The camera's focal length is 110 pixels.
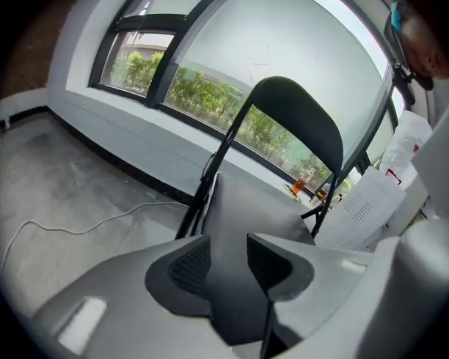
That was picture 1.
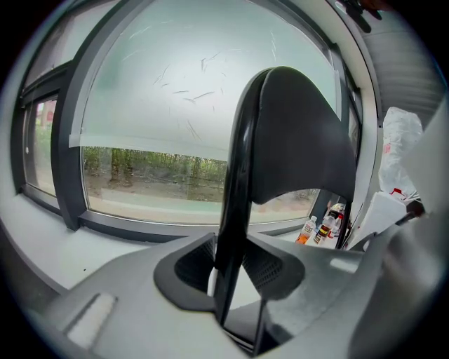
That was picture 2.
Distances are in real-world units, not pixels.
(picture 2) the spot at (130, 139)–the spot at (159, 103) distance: 15.6 centimeters
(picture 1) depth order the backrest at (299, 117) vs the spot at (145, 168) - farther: The spot at (145, 168)
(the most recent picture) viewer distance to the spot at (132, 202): 35.7 centimeters
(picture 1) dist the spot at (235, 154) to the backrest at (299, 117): 40.1 centimeters
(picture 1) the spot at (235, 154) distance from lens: 64.3 centimeters
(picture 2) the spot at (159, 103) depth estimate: 27.8 centimeters
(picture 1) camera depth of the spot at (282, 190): 56.9 centimeters
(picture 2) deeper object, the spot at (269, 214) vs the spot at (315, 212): The spot at (315, 212)
